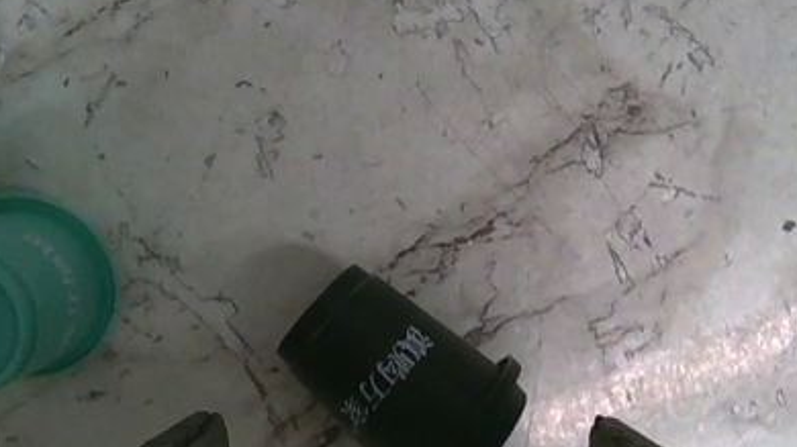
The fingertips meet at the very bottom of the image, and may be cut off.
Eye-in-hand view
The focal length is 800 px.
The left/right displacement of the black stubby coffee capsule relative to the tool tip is 0.8 centimeters right.
